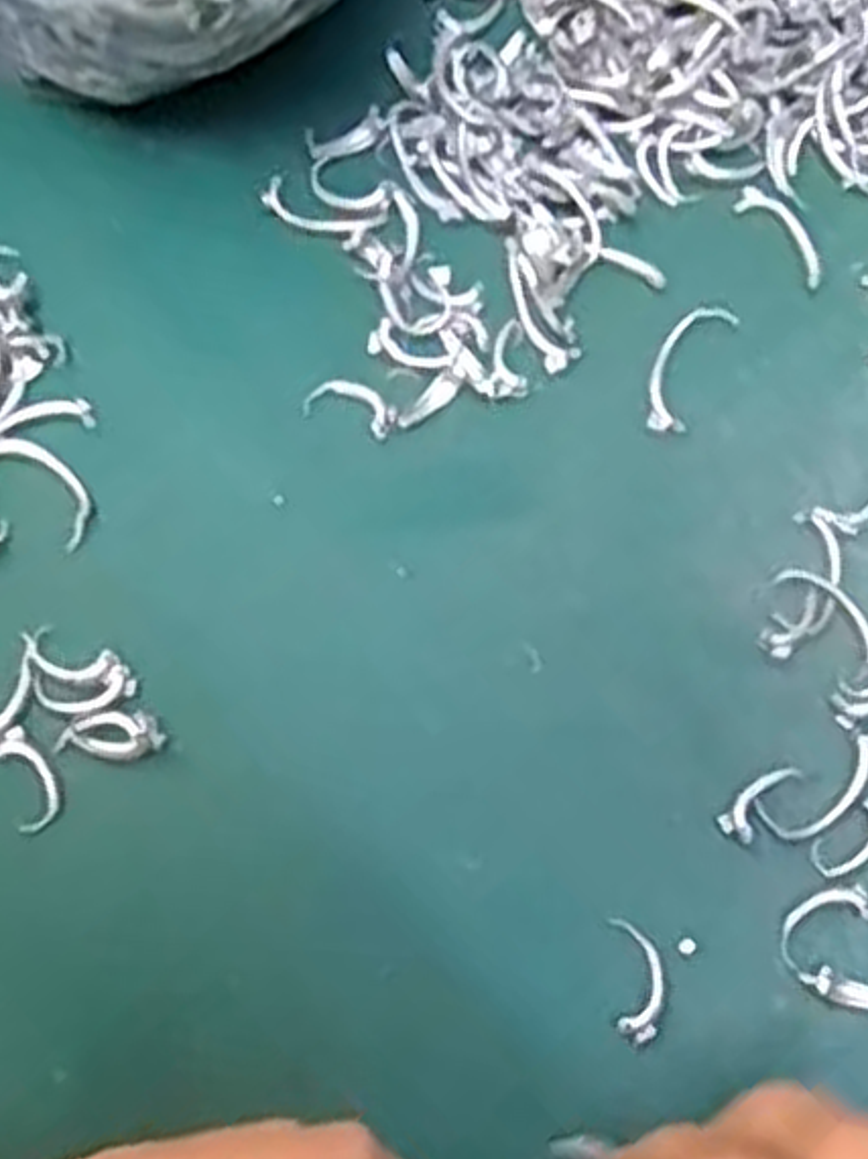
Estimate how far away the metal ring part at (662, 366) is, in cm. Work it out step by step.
Opposite edges: (720, 306), (653, 433)
True span ≈ 3.4 cm
Apparent span = √((720 − 653)² + (433 − 306)²) = 144 px
Focal length ≈ 1470 px
Distance = focal length × true span ÷ apparent span = 1470 × 3.4 ÷ 144 = 34.7 cm
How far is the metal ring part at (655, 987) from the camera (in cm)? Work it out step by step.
Opposite edges: (631, 923), (639, 1047)
True span ≈ 2.6 cm
Apparent span = √((639 − 631)² + (1047 − 923)²) = 124 px
Distance = focal length × true span ÷ apparent span = 1470 × 2.6 ÷ 124 = 30.8 cm
